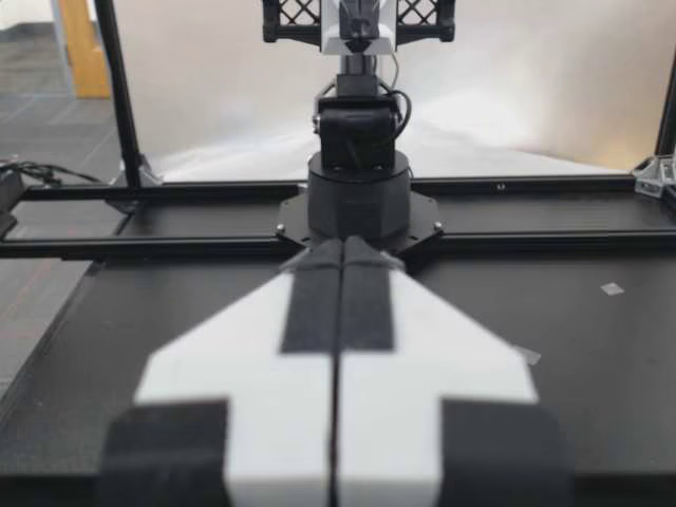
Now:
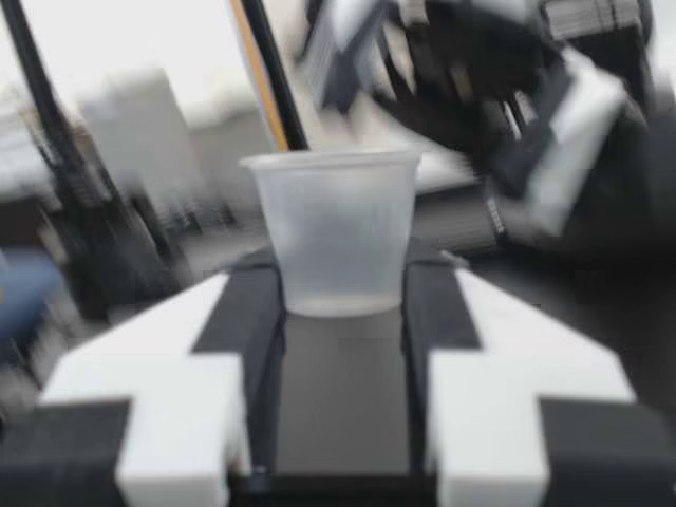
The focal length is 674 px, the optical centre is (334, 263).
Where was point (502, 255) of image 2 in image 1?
[281, 255]
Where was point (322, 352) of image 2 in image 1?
[140, 317]
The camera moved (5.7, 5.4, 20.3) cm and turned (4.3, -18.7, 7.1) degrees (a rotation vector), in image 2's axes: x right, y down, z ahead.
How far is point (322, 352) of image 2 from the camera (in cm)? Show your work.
Same point in image 1: (140, 317)
Lens distortion: small
Corrected for the turn = (140, 317) rotated by (-4.3, 18.7, -7.1) degrees = (375, 375)
Disparity in x = 375 − 322 = 53 px
Pixels from centre = 375 − 334 = 41 px
Depth = (focal length × move right − pixels from centre × move ahead) / disparity = (674 × 5.7 − 41 × 20.3) / 53 = (3841.8 − 832.3) / 53 = 3009.5 / 53 = 56.8 cm
